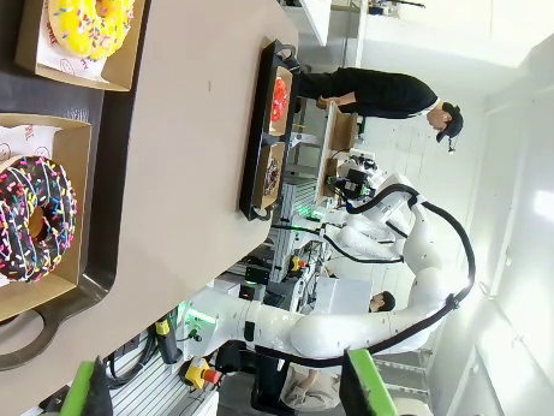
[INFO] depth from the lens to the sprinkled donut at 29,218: 27.4 cm.
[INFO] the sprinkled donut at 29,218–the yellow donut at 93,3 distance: 17.3 cm.
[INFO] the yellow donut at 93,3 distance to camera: 29.3 cm.
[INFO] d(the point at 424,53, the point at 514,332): 279.8 cm.
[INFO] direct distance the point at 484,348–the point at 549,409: 136.1 cm.
